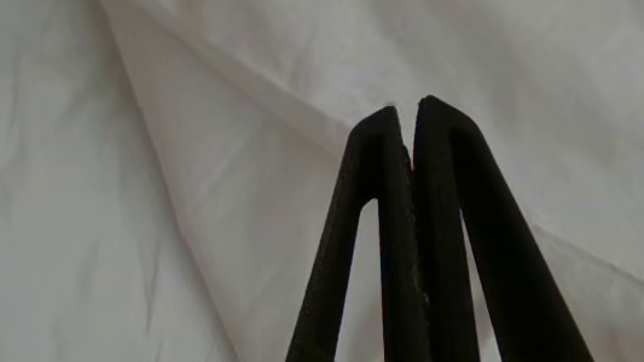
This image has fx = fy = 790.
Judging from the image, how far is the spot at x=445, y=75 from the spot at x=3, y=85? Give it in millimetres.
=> Around 161 millimetres
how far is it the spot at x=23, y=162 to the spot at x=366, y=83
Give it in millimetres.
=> Around 130 millimetres
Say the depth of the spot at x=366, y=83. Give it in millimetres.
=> Around 275 millimetres
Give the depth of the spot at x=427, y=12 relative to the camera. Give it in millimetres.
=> Around 273 millimetres
